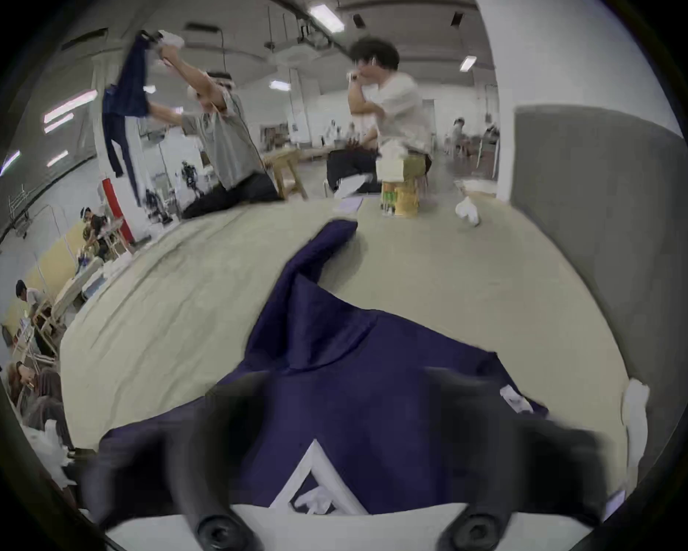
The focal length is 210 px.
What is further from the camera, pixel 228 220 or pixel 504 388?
pixel 228 220

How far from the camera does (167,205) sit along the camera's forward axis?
273.3cm

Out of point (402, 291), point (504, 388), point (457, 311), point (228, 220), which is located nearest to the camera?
point (504, 388)

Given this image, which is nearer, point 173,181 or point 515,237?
point 515,237

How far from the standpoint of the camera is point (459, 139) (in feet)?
16.307

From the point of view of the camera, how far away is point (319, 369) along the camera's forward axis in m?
0.224

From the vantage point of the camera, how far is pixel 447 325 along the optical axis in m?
0.257

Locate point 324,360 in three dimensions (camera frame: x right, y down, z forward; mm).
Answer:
(-23, 99, 232)

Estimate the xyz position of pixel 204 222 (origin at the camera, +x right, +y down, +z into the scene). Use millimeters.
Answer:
(-715, -272, 906)

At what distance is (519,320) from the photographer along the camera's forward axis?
0.233 metres

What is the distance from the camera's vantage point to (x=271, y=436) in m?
0.163

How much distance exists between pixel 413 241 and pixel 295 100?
9576 millimetres

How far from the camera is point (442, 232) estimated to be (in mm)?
462

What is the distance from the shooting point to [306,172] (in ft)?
16.852

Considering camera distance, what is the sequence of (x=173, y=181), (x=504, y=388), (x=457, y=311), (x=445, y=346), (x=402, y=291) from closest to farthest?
(x=504, y=388) → (x=445, y=346) → (x=457, y=311) → (x=402, y=291) → (x=173, y=181)

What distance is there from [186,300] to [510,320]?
61.6 cm

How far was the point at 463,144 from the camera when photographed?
492.5 cm

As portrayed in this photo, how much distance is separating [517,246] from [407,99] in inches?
34.12

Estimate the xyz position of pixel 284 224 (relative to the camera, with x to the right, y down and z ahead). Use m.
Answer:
(-0.187, -0.159, 0.632)

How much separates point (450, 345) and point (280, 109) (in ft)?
33.353

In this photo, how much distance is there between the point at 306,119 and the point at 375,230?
30.139 feet

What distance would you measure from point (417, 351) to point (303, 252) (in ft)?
0.771

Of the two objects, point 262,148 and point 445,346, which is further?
point 262,148
